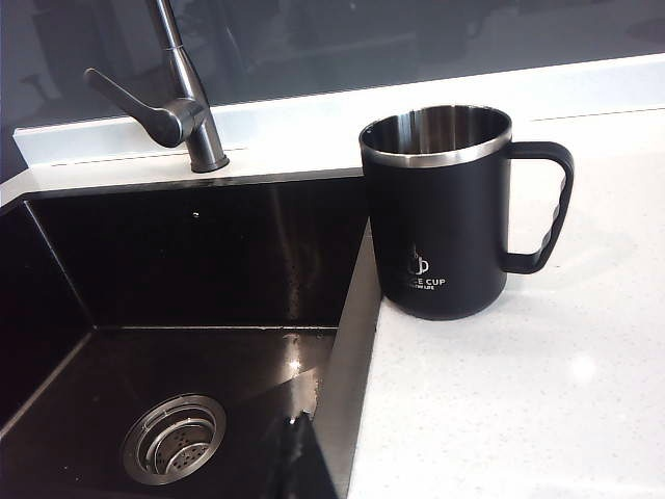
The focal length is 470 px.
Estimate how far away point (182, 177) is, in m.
0.578
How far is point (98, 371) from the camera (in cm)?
54.3
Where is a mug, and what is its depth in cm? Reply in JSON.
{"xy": [442, 208], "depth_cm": 25.2}
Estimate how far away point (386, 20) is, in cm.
55.2
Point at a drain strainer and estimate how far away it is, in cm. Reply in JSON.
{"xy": [175, 438], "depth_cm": 45.3}
